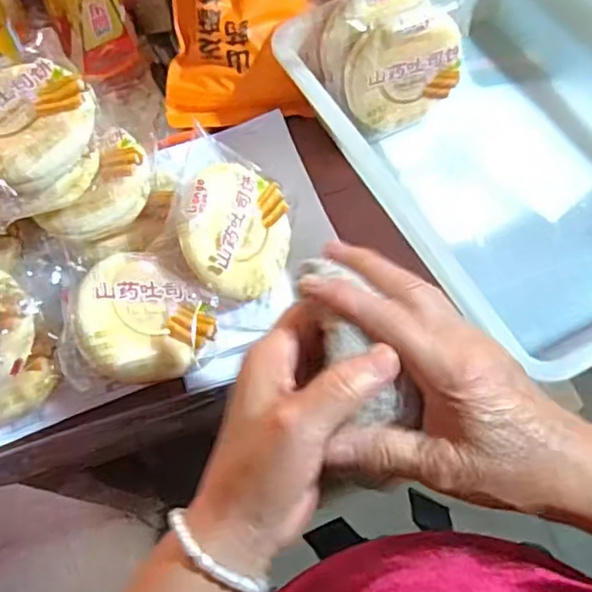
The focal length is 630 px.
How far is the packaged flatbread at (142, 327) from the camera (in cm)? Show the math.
Endpoints: (67, 320), (216, 320)
True span ≈ 10.2 cm
Span in the image = 216 - 67 = 149 px
Depth = focal length · true span / span in the image = 630 · 10.2 / 149 = 43.1 cm
